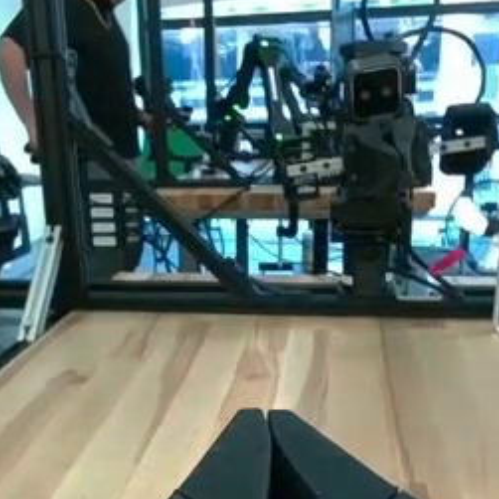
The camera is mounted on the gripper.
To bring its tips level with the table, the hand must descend 19 centimeters.
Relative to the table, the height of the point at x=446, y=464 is 0 centimeters.
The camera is 25 centimeters above the table.
